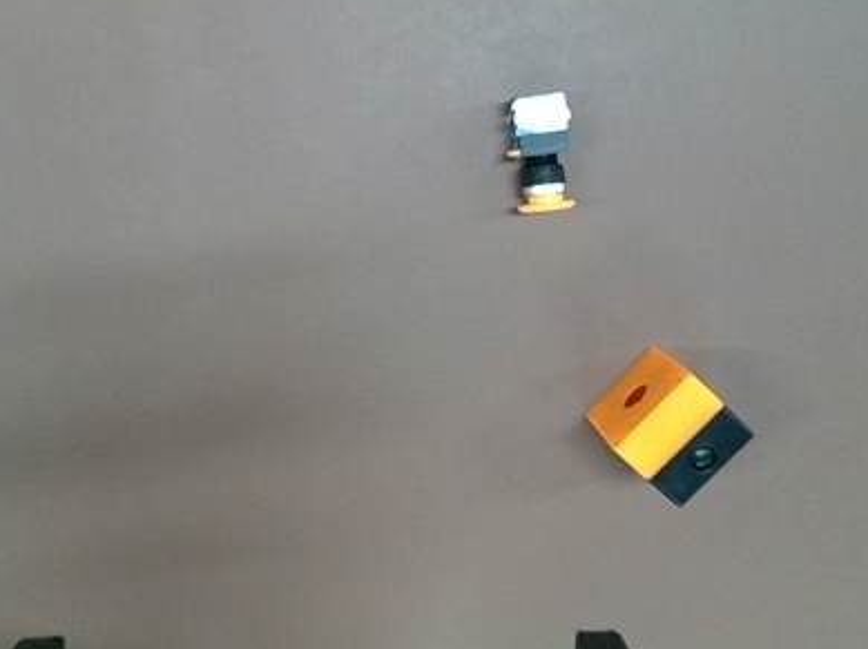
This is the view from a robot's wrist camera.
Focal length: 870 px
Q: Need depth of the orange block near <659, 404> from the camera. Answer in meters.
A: About 0.566 m.
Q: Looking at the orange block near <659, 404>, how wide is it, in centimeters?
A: 7.1 cm, roughly.
